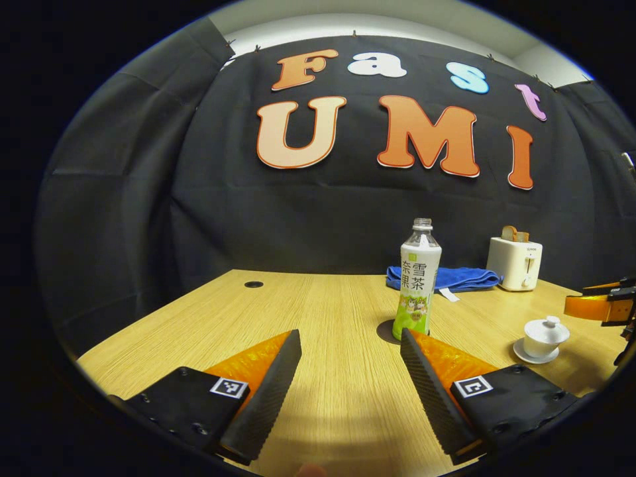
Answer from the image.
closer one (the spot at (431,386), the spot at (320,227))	the spot at (431,386)
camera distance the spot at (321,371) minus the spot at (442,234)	-394 millimetres
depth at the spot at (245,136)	661 millimetres
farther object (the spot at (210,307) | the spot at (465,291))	the spot at (465,291)
